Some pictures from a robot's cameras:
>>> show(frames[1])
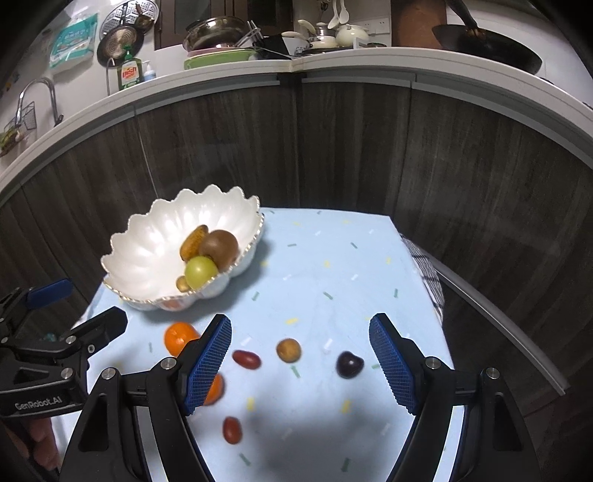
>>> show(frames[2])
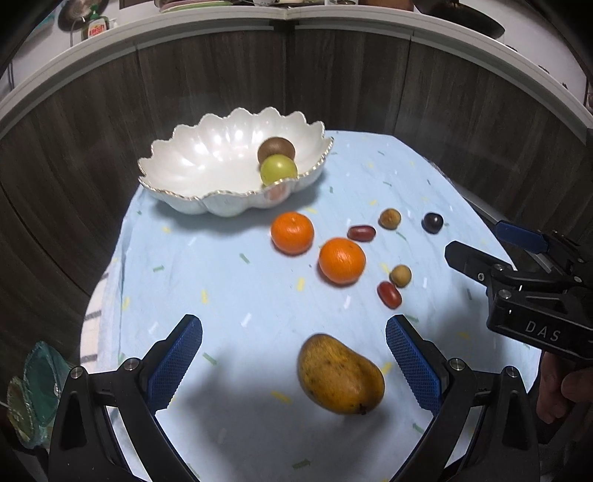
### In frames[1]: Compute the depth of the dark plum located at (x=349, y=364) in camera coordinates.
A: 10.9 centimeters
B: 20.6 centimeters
B

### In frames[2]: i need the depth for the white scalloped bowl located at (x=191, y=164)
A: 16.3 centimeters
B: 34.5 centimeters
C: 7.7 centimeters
B

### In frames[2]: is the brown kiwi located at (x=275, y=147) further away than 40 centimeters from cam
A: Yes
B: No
B

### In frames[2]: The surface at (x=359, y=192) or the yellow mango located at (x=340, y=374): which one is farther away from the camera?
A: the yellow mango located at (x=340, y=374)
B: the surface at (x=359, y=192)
B

